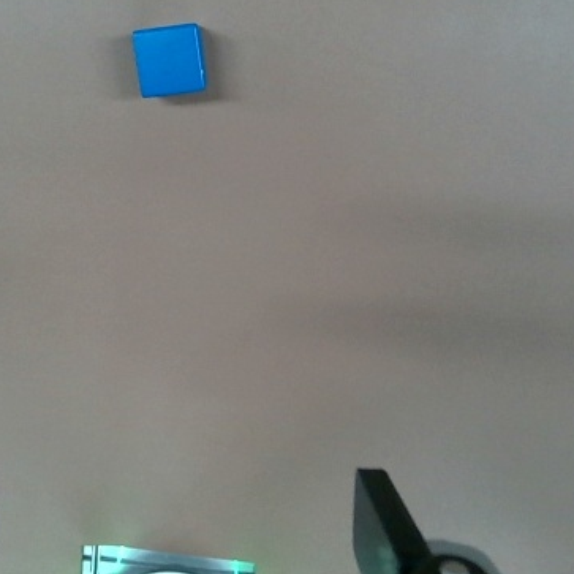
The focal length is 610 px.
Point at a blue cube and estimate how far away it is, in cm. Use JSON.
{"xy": [168, 59], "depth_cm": 46.2}
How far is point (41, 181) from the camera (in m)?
0.539
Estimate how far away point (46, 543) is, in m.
0.671
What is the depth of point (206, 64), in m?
0.506
